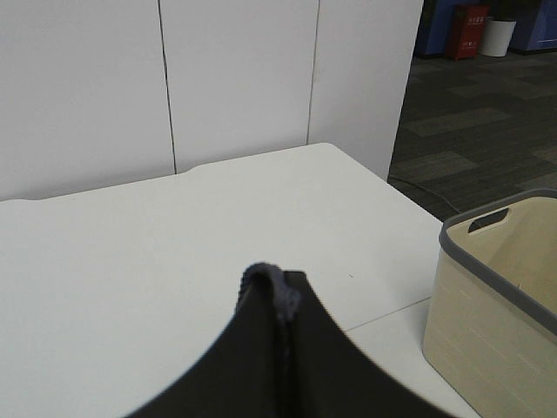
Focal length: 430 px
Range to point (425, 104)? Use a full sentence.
Seen from the camera, point (425, 104) lies at a depth of 3.732m.

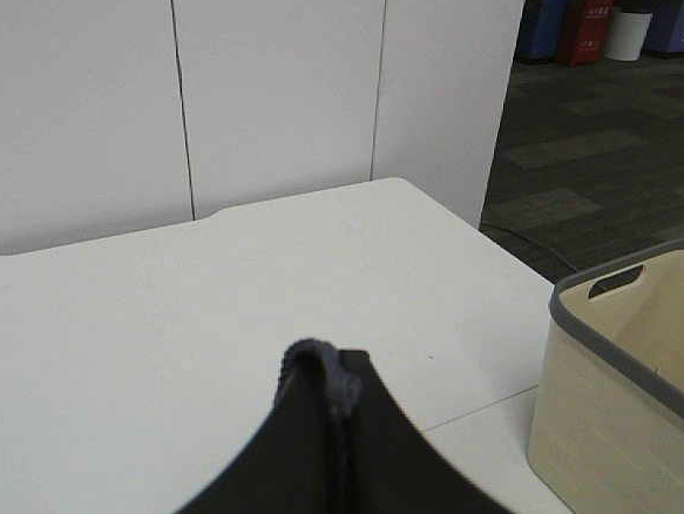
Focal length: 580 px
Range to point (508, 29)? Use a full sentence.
Seen from the camera, point (508, 29) lies at a depth of 1.323m.

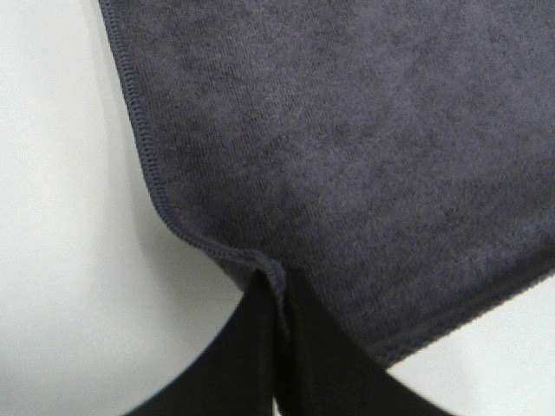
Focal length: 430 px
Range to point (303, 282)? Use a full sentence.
Seen from the camera, point (303, 282) lies at a depth of 0.108m.

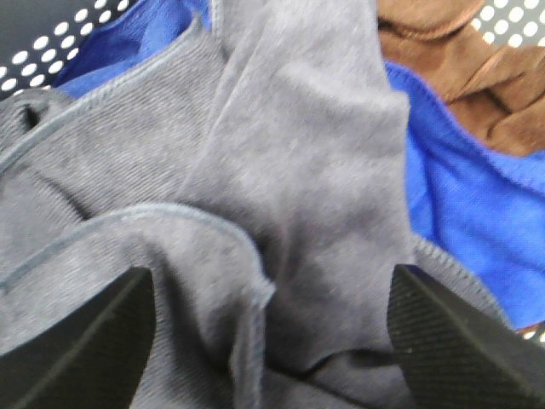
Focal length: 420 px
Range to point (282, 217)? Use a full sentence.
Seen from the camera, point (282, 217) lies at a depth of 0.170m.

